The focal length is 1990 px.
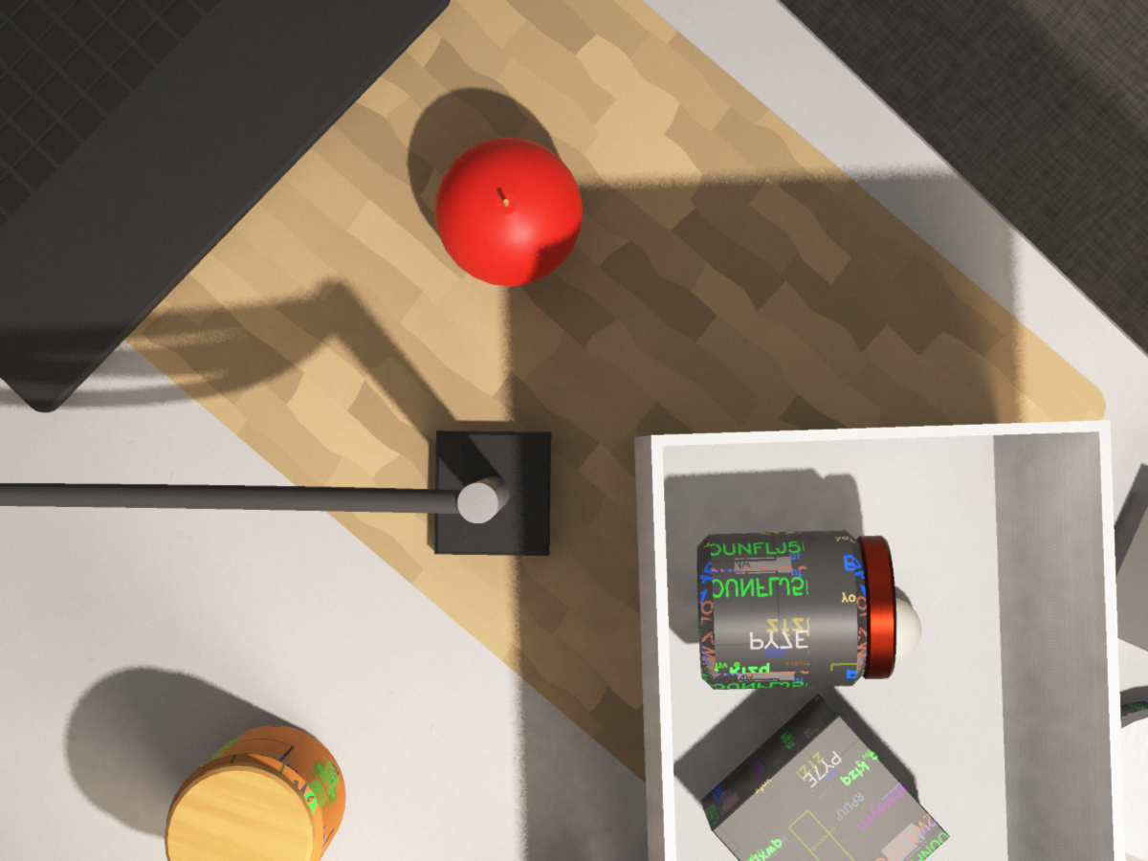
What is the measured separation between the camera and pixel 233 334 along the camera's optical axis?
108.6cm

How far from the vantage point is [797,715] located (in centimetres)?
107.5

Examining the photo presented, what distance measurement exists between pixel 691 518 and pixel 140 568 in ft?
0.99

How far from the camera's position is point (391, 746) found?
1.08 meters

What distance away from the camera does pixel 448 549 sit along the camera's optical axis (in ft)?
3.51

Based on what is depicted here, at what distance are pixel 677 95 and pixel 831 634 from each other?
0.31 metres

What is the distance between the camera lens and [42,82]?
107.4cm

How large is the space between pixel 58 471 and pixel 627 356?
0.32 m

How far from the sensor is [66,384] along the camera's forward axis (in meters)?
1.07

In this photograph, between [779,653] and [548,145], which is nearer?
[779,653]

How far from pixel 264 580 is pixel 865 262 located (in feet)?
1.22

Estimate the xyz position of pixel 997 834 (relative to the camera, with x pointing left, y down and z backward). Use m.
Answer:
(-0.230, 0.220, -1.082)

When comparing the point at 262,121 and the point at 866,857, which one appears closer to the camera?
the point at 866,857

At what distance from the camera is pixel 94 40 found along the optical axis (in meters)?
1.07

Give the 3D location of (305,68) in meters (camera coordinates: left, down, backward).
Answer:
(0.145, -0.196, -1.075)

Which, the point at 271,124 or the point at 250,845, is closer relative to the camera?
the point at 250,845

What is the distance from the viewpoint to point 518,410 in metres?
1.09
